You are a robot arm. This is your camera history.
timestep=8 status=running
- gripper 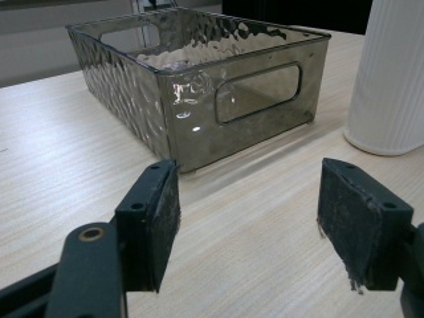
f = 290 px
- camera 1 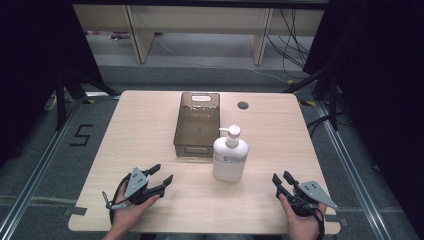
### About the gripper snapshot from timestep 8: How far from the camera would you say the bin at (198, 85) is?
7.1 inches

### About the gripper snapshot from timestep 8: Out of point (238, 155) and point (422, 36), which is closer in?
point (422, 36)

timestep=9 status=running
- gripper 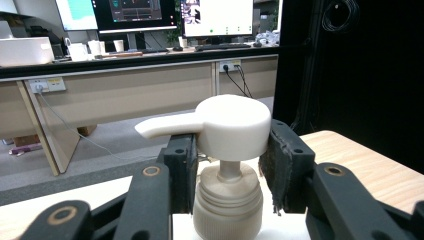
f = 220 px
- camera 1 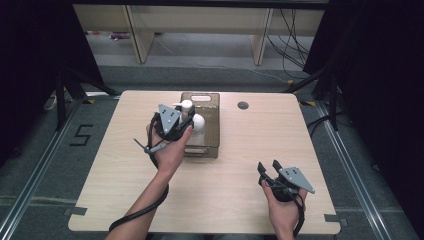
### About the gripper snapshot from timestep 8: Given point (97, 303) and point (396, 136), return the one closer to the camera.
point (97, 303)

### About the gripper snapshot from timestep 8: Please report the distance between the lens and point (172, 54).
17.0 inches

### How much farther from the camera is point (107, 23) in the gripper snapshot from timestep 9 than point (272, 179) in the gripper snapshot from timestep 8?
58.1 inches

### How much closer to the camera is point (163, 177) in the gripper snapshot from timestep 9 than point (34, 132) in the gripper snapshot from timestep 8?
8.8 inches

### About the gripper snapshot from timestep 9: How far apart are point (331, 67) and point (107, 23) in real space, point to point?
64.6 inches

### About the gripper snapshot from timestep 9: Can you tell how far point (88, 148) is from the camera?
75.4 inches

